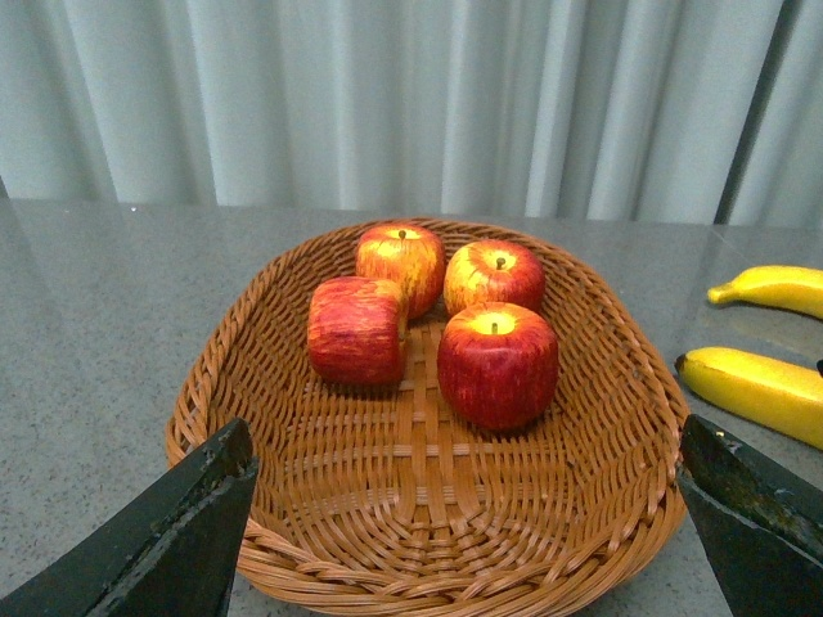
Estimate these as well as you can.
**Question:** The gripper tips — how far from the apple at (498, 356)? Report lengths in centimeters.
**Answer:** The apple at (498, 356) is 16.2 cm away.

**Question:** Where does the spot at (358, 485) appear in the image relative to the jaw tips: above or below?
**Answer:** The spot at (358, 485) appears below the jaw tips in the image.

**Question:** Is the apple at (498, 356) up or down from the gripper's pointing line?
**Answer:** To aim directly at the apple at (498, 356), the end effector must shift, in its own frame, down.

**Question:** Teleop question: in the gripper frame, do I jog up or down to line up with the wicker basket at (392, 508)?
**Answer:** You'd move down.

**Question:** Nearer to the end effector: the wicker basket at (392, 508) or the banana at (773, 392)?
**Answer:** Pretty sure it's the wicker basket.

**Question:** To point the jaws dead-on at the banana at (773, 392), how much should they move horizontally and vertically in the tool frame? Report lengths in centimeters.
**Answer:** Move the gripper 21.3 cm right and 12.7 cm down.

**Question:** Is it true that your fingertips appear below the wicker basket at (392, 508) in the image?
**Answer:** No.

